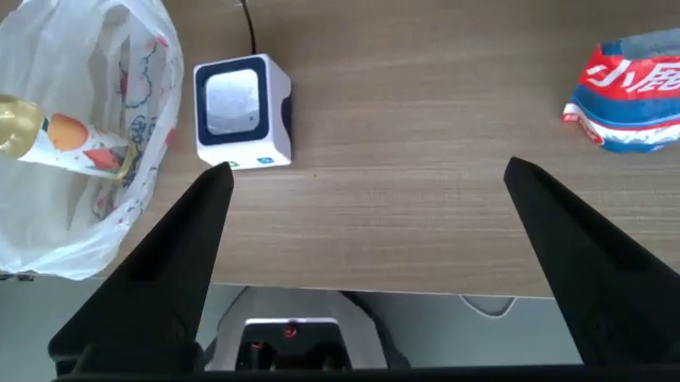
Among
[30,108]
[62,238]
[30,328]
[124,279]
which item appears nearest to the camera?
[124,279]

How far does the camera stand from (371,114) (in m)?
0.414

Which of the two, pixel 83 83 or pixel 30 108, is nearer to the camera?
pixel 30 108

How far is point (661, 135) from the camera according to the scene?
309 millimetres

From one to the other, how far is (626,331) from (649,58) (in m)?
0.257

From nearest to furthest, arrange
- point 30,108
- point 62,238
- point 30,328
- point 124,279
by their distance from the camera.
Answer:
point 124,279 < point 30,108 < point 62,238 < point 30,328

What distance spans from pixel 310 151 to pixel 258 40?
179mm

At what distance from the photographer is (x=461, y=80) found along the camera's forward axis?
15.66 inches

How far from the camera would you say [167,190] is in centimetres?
45.8

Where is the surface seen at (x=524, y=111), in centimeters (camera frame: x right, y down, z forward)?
(19.9, -8.2, 37.6)

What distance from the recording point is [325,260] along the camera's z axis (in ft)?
1.293

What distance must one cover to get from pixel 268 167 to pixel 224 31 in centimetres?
21.5

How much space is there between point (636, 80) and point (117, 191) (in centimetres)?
57.3

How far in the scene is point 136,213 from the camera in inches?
17.05

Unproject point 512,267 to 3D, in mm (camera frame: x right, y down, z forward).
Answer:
(174, 82, 350)

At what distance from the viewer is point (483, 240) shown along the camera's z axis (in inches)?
14.21

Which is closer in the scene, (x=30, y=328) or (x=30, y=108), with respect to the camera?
(x=30, y=108)

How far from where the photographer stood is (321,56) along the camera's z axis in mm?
444

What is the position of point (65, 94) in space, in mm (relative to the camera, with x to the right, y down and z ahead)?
(-363, -122, 454)

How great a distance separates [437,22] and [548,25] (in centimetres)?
12.2

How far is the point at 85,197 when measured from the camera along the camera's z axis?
1.531 ft

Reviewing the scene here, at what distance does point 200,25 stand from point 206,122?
0.198 metres
